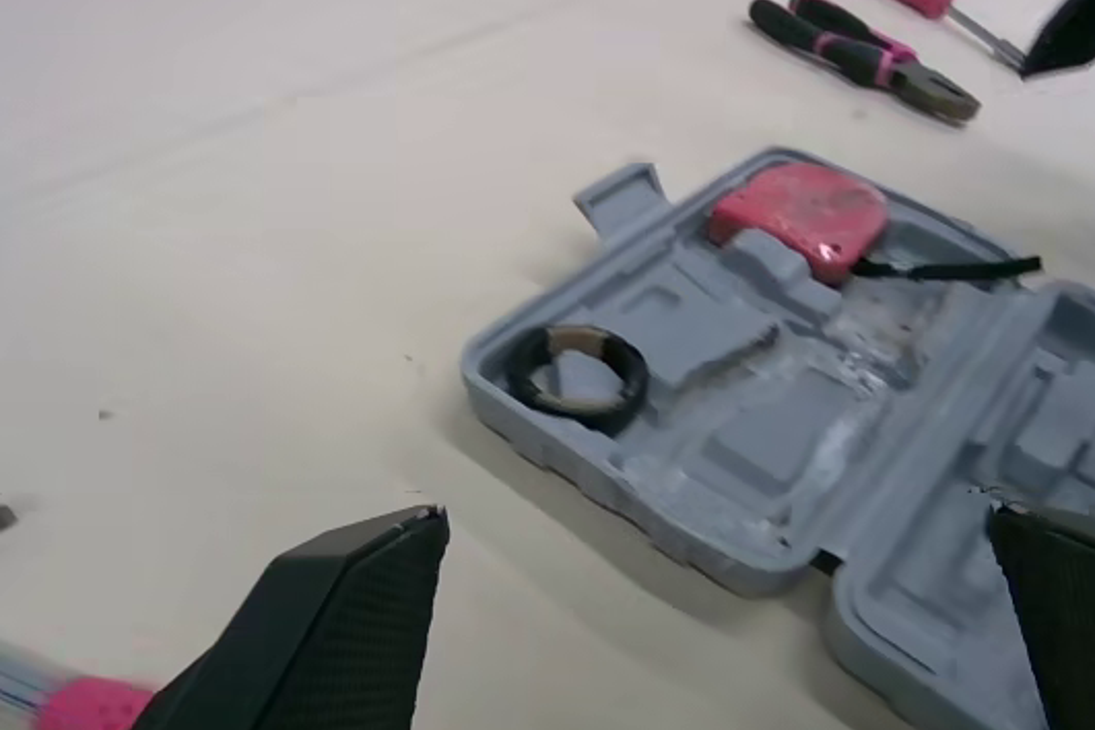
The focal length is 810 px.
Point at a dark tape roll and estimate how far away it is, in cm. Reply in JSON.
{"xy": [539, 345], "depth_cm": 25.3}
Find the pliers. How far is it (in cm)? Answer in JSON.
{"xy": [817, 27], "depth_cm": 47.2}
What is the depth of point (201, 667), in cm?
6.3
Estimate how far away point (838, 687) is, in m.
0.20
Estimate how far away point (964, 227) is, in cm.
32.7
